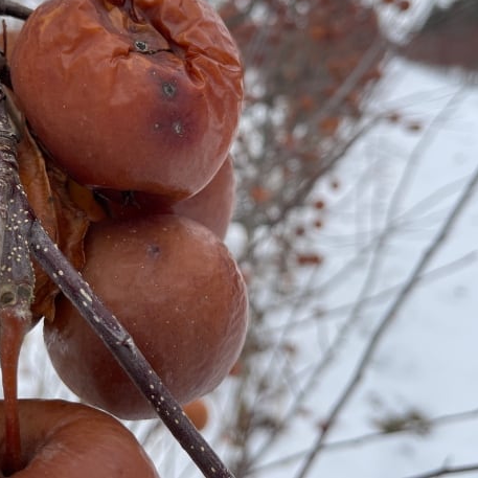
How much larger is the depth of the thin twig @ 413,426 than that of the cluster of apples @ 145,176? 0.163 metres
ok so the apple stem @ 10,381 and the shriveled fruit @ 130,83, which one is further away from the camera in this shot the shriveled fruit
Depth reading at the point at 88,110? 0.199 metres
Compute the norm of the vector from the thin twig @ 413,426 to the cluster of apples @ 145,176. 0.209 metres
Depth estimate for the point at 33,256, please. 0.177 metres
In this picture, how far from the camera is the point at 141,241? 0.210 metres
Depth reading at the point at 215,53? 0.216 metres
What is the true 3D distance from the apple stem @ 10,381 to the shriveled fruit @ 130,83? 0.065 metres
